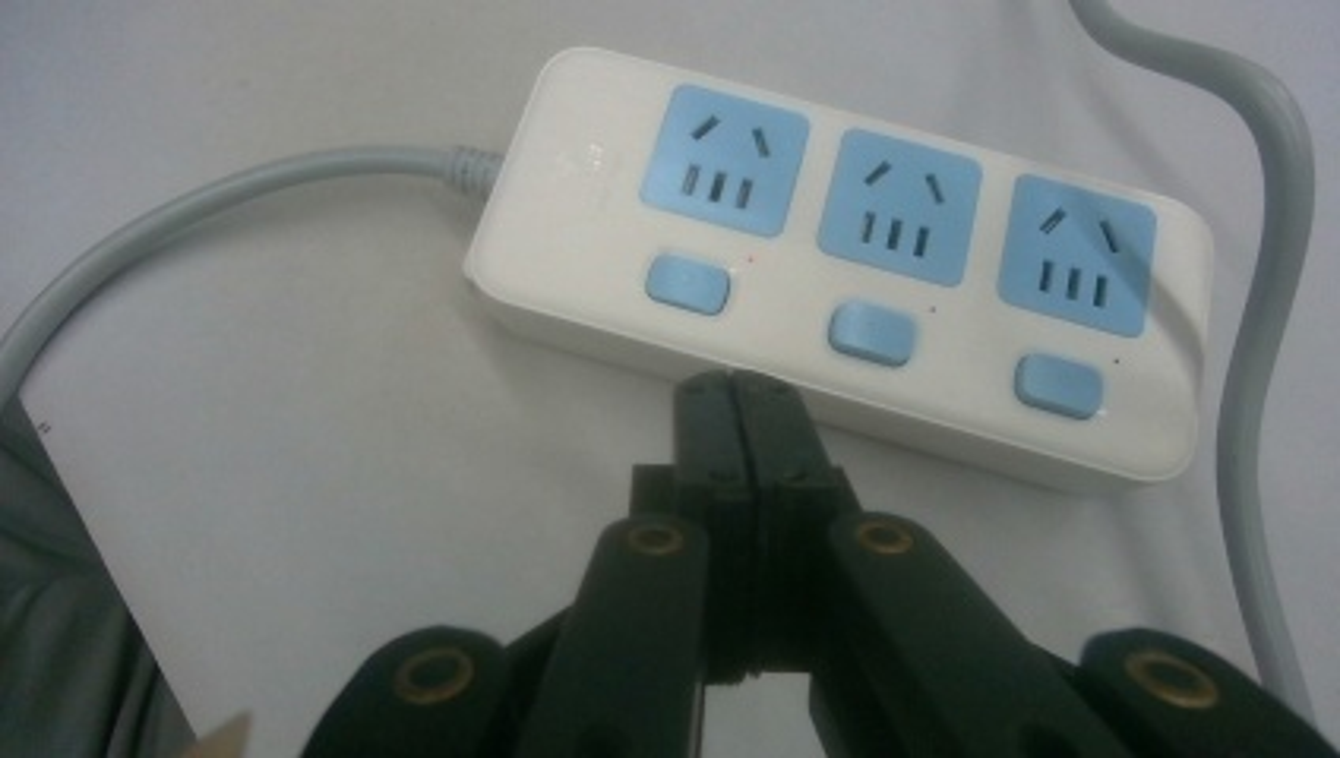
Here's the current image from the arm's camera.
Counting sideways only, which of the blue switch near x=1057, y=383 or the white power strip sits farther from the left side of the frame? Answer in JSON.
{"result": "the blue switch"}
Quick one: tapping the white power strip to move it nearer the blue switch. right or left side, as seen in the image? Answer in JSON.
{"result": "left"}
